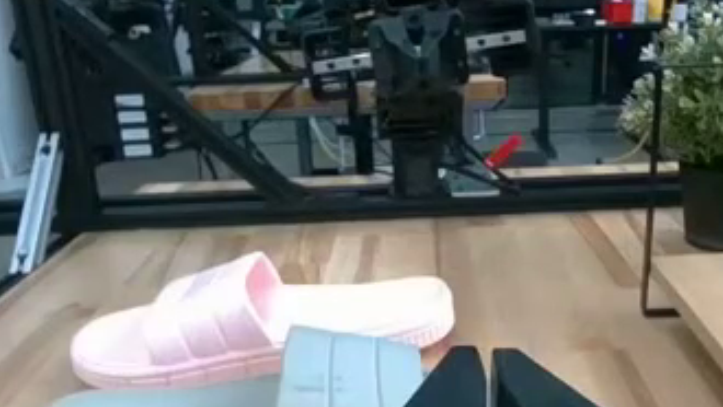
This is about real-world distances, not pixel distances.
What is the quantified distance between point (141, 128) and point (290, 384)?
182.8 centimetres

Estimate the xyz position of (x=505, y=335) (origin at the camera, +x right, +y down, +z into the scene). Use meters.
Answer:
(0.104, 0.096, 0.503)

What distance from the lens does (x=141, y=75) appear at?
76.9 cm

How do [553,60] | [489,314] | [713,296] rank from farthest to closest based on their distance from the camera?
[553,60] → [489,314] → [713,296]

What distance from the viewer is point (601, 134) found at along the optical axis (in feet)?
17.070

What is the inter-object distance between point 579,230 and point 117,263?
0.455 m

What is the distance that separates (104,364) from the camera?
47.1 cm

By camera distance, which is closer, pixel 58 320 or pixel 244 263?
pixel 244 263

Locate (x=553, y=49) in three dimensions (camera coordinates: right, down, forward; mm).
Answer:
(1460, -1164, 5361)

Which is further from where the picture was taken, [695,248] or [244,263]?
[695,248]

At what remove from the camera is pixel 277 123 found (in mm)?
2027

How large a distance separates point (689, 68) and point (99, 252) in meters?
0.583

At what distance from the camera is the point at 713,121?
54.6cm

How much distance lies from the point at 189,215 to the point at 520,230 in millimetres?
363

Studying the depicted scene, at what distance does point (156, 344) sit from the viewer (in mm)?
459

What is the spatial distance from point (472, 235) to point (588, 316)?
0.696 feet

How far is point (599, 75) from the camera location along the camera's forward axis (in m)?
5.349

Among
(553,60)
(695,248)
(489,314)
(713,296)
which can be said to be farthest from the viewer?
(553,60)

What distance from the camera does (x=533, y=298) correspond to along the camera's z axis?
56.2cm

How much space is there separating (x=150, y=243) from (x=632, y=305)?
1.593ft

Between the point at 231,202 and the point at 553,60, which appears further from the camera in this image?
the point at 553,60

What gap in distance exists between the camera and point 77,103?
2.564 feet

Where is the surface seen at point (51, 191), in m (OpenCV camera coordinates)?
(-0.311, -0.010, 0.759)
